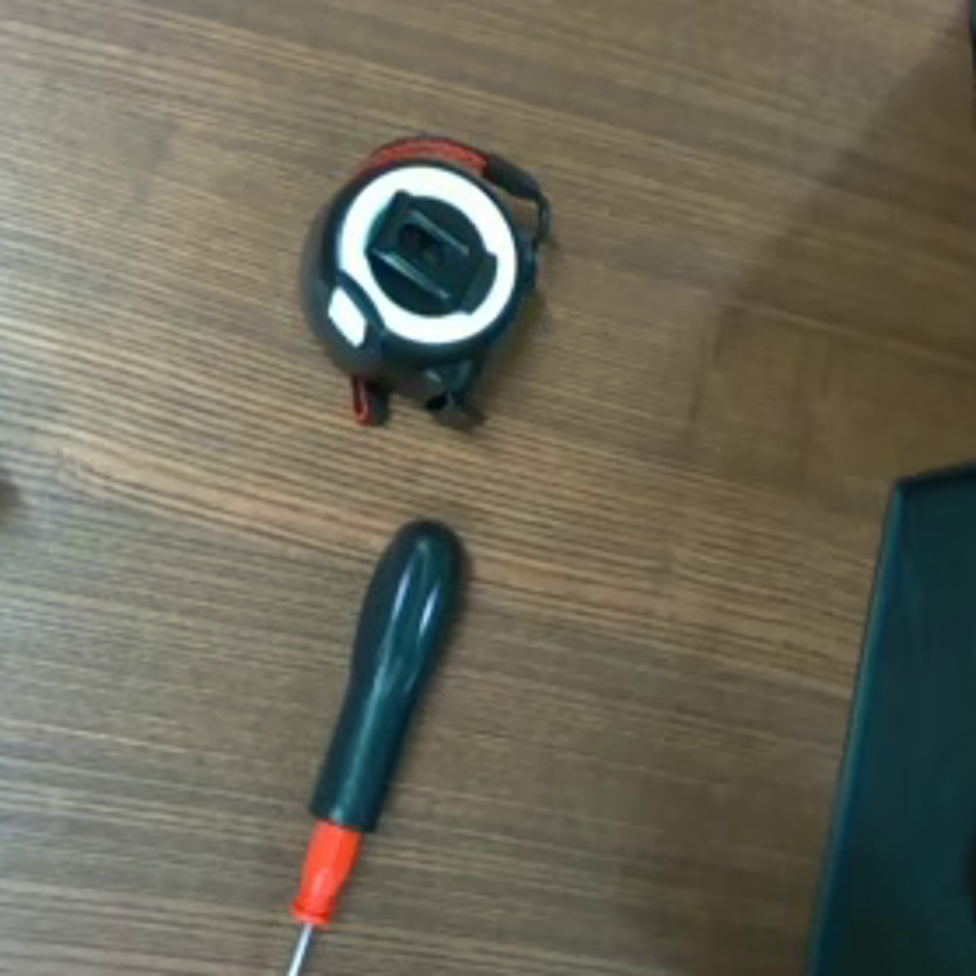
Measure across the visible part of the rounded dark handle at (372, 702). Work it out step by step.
Actual size ≈ 7.5 cm
Endpoints: (328, 820), (440, 526)
Apparent size = √((440 - 328)² + (820 - 526)²) = 315 px
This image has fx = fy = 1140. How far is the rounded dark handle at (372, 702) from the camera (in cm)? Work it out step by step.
Distance from the camera = focal length · actual size / apparent size = 1140 · 7.5 / 315 = 27.1 cm
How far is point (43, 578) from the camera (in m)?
0.28
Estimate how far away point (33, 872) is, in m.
0.27
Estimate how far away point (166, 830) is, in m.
0.27
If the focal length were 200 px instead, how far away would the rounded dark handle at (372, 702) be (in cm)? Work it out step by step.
Distance from the camera = focal length · actual size / apparent size = 200 · 7.5 / 315 = 4.8 cm
